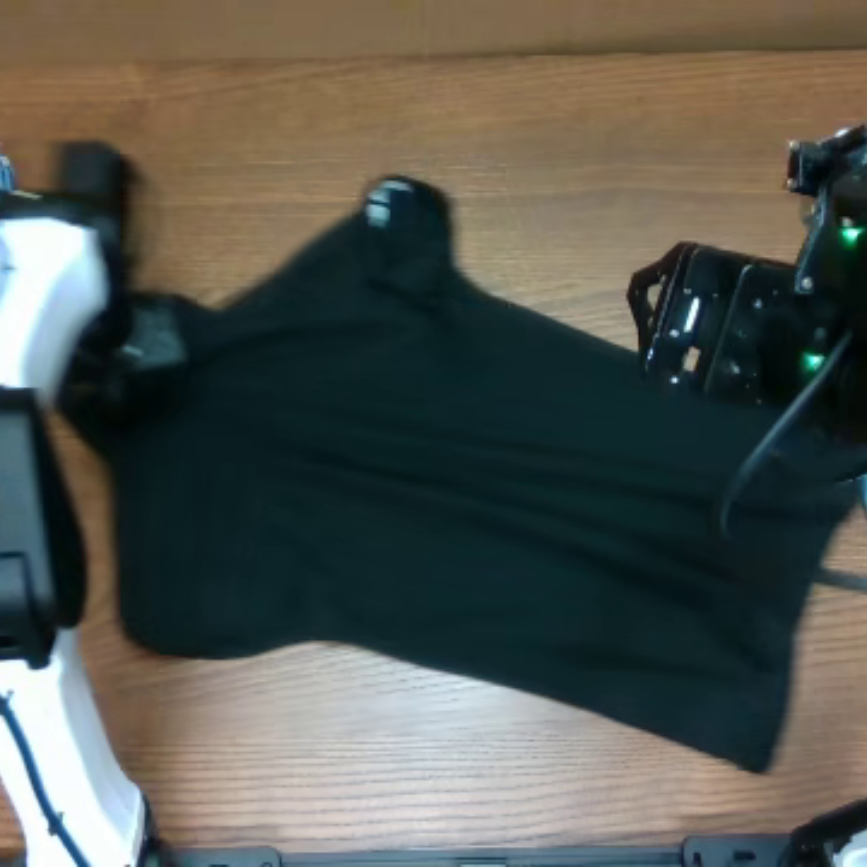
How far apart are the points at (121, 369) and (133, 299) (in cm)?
8.1
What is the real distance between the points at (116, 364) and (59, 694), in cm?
32.3
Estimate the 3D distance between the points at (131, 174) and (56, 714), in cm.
39.7
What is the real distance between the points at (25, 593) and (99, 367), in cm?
34.3
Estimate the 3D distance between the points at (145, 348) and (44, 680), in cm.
34.4
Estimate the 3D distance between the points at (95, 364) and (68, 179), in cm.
14.5
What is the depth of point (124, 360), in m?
0.83
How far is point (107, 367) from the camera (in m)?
0.83
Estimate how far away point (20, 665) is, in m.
0.55
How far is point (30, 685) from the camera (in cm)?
55.8
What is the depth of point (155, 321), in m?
0.85
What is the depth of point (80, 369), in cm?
83.5
